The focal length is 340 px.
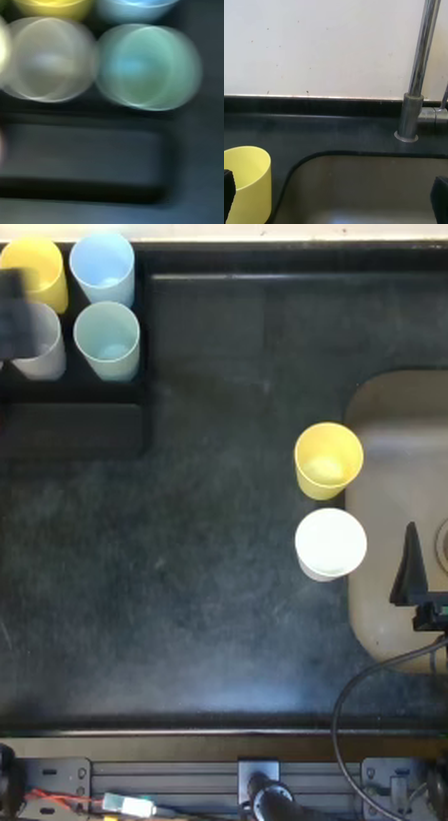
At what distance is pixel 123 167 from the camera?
15.02 inches

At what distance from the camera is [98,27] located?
35.2 centimetres

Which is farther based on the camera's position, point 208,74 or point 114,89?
point 208,74

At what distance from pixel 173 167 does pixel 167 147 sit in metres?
0.023

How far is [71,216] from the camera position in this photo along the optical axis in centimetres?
36.9

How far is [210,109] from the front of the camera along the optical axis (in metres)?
0.401

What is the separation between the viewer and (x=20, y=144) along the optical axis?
0.372m

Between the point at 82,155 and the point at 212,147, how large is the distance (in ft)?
0.488

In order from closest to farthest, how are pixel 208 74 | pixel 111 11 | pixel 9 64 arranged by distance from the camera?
1. pixel 9 64
2. pixel 111 11
3. pixel 208 74

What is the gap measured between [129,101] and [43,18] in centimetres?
10.7

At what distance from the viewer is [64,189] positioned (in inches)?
14.63

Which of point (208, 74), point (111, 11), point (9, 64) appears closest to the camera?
point (9, 64)

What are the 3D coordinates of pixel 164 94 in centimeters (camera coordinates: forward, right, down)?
(31.2, 4.7, -1.6)

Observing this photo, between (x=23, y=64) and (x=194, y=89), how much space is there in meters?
0.202

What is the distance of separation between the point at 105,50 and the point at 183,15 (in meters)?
0.128

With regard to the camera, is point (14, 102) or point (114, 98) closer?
point (114, 98)

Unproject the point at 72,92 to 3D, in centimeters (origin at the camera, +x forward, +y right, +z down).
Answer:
(30.0, -3.5, -1.7)

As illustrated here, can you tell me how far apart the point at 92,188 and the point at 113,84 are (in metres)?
0.129

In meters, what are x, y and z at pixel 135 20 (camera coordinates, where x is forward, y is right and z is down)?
(0.336, 0.023, -0.089)

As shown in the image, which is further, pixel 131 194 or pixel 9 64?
pixel 131 194

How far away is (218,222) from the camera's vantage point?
0.387 m

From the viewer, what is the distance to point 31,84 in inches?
11.77

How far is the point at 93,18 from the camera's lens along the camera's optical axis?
35.0cm
